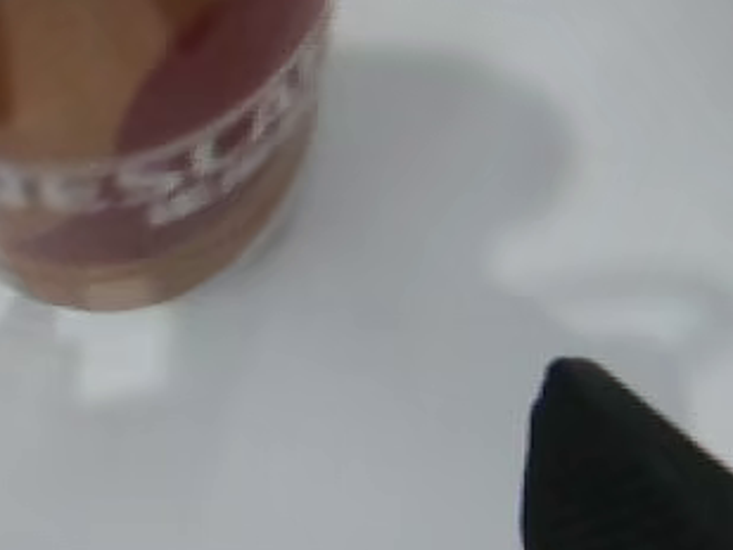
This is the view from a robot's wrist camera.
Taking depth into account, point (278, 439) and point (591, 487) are 4.8 cm apart.
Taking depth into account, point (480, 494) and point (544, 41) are 6.2 cm apart.
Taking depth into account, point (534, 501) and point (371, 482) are 2.6 cm apart.
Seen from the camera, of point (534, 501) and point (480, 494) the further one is point (480, 494).
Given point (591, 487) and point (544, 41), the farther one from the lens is point (544, 41).
